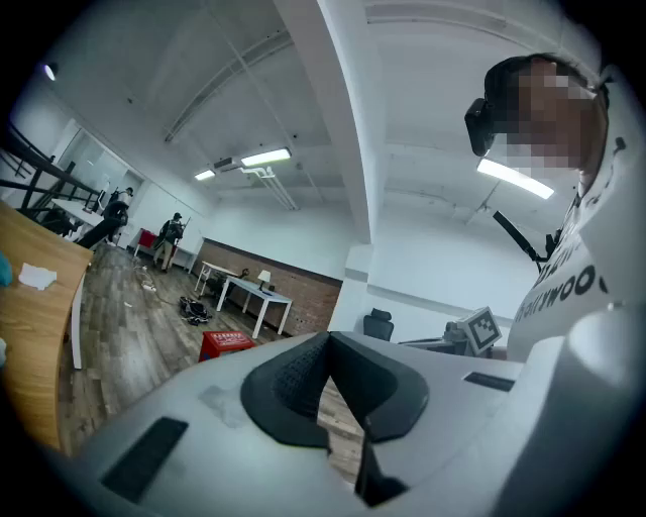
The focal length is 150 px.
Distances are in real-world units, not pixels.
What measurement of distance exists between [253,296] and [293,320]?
1204mm

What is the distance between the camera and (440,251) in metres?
2.368

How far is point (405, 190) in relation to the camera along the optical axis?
98.88 inches

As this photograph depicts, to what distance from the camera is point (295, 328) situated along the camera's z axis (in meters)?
2.819

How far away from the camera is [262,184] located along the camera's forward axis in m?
3.627

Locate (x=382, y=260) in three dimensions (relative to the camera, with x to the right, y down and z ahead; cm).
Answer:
(99.1, 4.8, 264.3)

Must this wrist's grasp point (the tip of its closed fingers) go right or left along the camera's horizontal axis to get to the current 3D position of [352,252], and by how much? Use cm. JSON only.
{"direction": "right", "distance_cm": 45.0}

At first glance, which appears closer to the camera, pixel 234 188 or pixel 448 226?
pixel 448 226

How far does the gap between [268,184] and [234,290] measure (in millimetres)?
2766

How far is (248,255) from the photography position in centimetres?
385.5

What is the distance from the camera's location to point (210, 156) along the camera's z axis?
3.186 m

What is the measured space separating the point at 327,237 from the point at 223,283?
8.109 feet

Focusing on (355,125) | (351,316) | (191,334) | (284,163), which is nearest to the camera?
(355,125)

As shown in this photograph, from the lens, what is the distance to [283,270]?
132.89 inches

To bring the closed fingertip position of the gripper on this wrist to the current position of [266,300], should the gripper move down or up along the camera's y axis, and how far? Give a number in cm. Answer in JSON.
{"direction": "down", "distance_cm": 64.5}

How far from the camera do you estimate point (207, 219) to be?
16.211 feet

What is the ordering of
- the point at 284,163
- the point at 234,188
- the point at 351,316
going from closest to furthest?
the point at 351,316
the point at 284,163
the point at 234,188

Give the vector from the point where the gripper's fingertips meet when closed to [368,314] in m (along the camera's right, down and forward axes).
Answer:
(0.710, 0.918, 2.348)

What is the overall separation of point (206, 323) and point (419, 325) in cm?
336.6

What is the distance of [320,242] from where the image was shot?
317.7 cm

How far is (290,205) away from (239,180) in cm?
180.4

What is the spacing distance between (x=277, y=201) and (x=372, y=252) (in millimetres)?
3029

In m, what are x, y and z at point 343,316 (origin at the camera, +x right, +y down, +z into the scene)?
(0.289, 0.999, 2.475)

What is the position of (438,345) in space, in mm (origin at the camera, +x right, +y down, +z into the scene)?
(206, 164, 222)

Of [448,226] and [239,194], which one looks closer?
[448,226]

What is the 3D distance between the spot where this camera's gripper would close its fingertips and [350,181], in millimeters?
1538

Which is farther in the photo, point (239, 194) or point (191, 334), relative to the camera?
point (239, 194)
